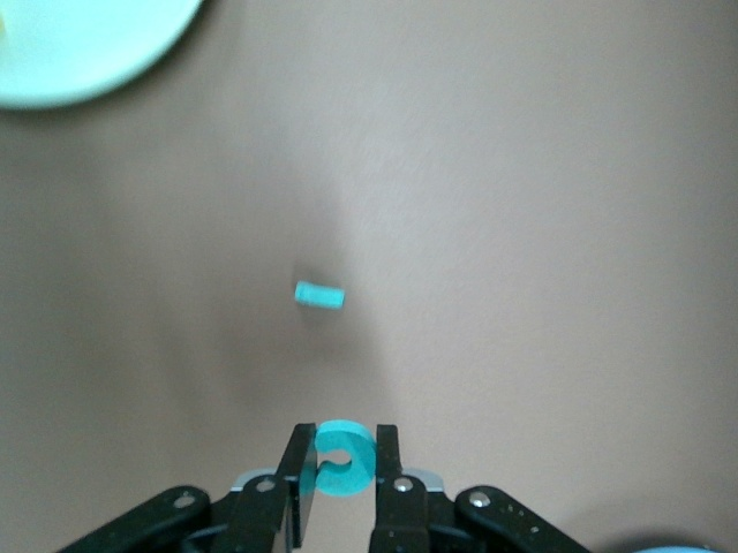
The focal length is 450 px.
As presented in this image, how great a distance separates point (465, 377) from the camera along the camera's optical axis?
0.27m

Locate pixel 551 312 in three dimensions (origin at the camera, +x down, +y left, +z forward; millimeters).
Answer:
(19, -109, 271)

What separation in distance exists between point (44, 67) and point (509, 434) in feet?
1.06

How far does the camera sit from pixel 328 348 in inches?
10.28

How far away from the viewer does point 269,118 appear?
0.24 m

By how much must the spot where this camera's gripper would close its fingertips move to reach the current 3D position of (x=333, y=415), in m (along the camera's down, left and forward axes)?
(0.018, 0.013, 0.103)

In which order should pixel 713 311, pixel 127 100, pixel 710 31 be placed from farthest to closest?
1. pixel 713 311
2. pixel 710 31
3. pixel 127 100

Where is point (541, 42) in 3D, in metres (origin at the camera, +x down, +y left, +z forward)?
(-0.135, -0.095, 0.249)

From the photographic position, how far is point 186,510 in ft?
0.35

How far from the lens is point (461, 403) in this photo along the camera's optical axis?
0.27 m

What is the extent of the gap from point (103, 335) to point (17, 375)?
52 mm

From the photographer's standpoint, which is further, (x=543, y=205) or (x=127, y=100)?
(x=543, y=205)

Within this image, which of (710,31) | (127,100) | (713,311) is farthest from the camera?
(713,311)

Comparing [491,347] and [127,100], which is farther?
[491,347]

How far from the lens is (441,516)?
111mm

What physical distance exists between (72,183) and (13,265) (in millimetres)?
55

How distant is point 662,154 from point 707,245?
0.212ft

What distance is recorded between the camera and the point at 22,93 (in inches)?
8.06

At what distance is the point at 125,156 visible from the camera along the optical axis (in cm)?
23.7

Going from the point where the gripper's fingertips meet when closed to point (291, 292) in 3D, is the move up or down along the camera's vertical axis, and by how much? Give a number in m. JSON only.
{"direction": "up", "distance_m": 0.056}

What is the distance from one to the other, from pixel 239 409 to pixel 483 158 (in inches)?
8.00

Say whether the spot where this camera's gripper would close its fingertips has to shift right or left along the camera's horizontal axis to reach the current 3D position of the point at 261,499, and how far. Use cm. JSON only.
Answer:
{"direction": "left", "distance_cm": 1.8}

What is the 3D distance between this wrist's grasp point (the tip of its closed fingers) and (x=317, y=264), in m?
0.12

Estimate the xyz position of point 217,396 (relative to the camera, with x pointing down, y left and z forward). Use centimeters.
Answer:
(6.7, 9.0, 25.9)

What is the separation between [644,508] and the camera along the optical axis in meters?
0.29

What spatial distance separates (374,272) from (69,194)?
6.67 inches
